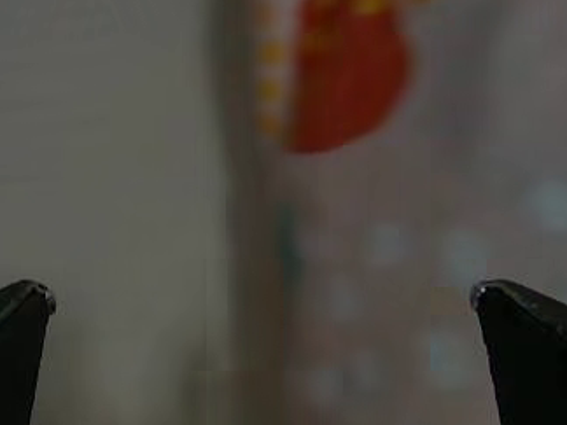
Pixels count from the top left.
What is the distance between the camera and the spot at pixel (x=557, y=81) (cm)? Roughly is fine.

about 18 cm

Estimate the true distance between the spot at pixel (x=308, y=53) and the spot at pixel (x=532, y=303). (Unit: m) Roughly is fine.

about 0.16 m

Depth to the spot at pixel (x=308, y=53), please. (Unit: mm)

about 244 mm

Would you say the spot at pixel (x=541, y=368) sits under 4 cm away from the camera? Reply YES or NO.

NO

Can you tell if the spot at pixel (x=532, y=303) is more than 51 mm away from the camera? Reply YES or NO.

YES

